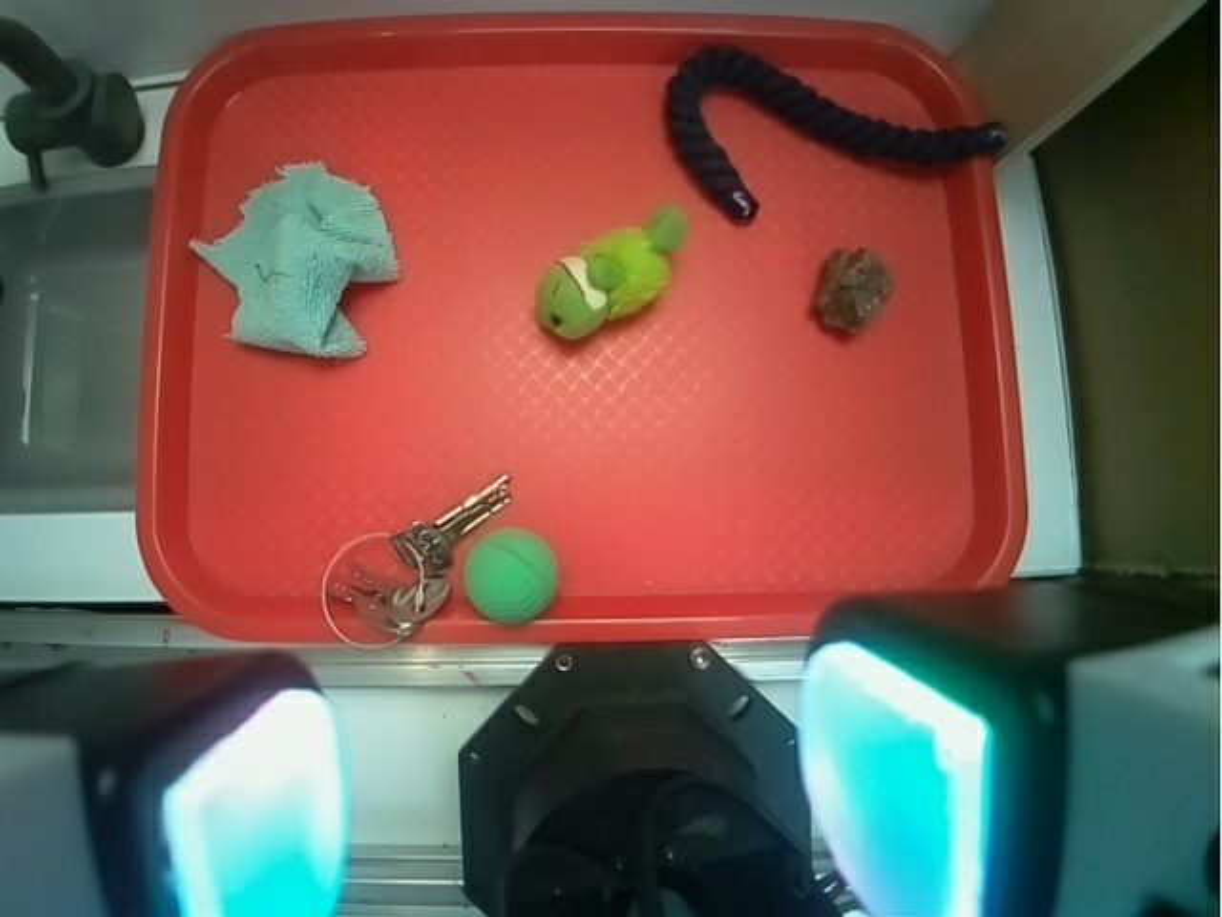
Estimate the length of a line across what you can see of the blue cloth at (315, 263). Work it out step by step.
True size ~ 7.6 cm
Opposite edges: (239, 299), (389, 230)
Size in pixels = sqrt((389 - 239)**2 + (299 - 230)**2) = 165 px
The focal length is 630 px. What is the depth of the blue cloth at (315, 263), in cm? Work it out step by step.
Depth = focal length * true size / size in pixels = 630 * 7.6 / 165 = 29.0 cm
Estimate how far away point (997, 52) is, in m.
0.291
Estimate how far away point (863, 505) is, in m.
0.295
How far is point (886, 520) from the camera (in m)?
0.295
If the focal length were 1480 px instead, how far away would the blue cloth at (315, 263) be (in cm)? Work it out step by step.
Depth = focal length * true size / size in pixels = 1480 * 7.6 / 165 = 68.2 cm
